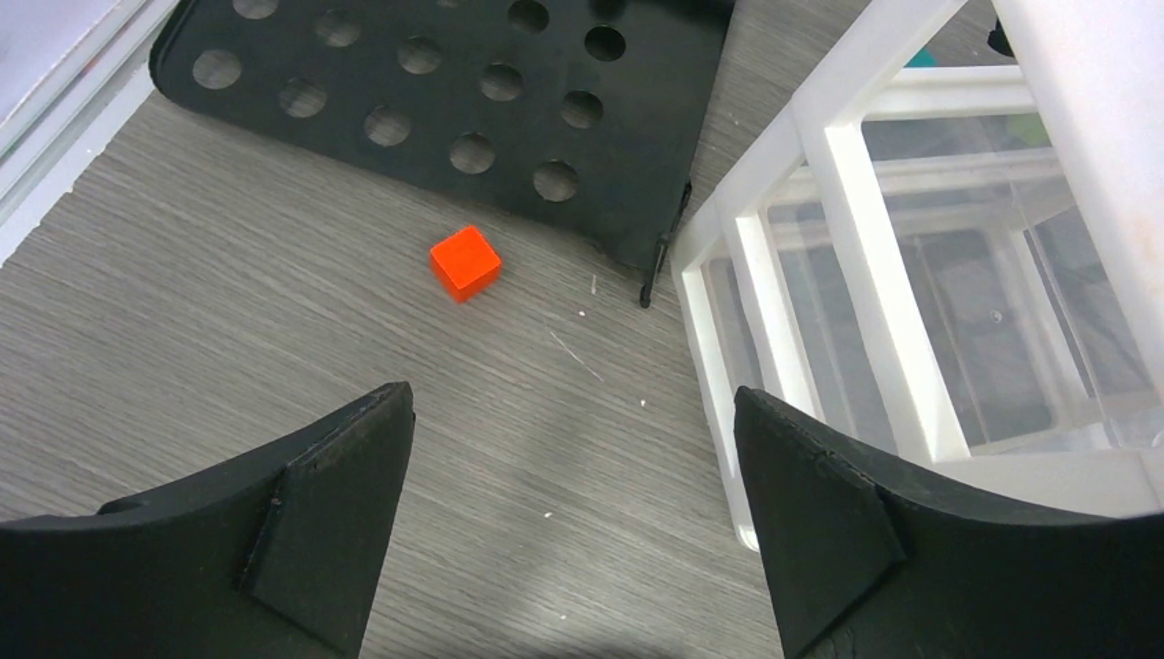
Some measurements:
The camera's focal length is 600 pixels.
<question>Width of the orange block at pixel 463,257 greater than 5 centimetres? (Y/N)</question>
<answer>N</answer>
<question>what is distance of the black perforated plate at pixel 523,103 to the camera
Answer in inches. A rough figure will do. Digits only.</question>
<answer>13</answer>
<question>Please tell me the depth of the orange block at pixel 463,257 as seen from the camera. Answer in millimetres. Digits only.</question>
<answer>279</answer>
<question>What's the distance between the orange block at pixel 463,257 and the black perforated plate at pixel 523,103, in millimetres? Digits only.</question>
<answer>103</answer>
